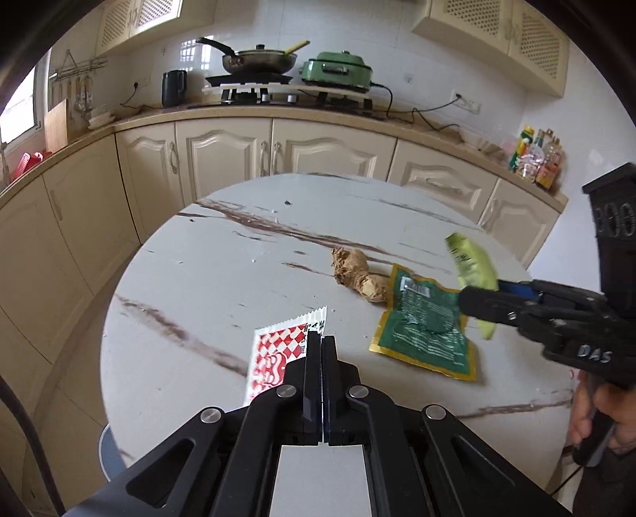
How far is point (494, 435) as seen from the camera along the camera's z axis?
132 millimetres

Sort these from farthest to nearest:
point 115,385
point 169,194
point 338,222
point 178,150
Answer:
point 169,194
point 178,150
point 338,222
point 115,385

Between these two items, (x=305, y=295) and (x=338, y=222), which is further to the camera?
(x=338, y=222)

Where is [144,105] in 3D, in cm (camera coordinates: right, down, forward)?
(-111.1, -112.2, 102.0)

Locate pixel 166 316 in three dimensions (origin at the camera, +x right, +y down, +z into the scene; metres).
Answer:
(-0.125, 0.030, 0.179)

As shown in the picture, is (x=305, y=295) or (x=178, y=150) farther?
(x=178, y=150)

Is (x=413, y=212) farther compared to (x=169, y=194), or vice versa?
(x=169, y=194)

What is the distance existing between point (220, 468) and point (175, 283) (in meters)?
0.192

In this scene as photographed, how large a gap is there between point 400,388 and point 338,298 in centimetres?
9.4

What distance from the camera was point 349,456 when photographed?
12.5cm

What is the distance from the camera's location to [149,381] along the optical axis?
0.137 m

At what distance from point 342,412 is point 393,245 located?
25.0 cm

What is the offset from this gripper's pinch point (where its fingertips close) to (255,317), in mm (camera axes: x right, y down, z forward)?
(-49, -6, 63)

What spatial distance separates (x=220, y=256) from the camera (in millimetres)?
240

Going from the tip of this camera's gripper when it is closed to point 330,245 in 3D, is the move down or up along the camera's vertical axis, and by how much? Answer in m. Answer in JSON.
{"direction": "up", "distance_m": 0.073}

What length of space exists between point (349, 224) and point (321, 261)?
0.087m

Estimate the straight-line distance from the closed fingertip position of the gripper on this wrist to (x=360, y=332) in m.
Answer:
0.074

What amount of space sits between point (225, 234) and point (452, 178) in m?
0.783

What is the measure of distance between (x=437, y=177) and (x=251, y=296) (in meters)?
0.784

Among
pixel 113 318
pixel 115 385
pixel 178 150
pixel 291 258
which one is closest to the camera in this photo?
pixel 115 385

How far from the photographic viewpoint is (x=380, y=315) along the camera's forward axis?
0.211 metres

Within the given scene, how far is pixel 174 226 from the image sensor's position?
27.0 cm

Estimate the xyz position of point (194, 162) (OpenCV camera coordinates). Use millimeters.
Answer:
(-473, -453, 808)

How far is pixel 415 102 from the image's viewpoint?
3.167 feet

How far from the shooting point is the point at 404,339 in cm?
18.6

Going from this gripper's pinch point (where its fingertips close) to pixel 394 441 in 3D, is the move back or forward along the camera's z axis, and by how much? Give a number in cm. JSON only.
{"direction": "back", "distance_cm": 7.4}

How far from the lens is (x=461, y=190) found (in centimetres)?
74.3
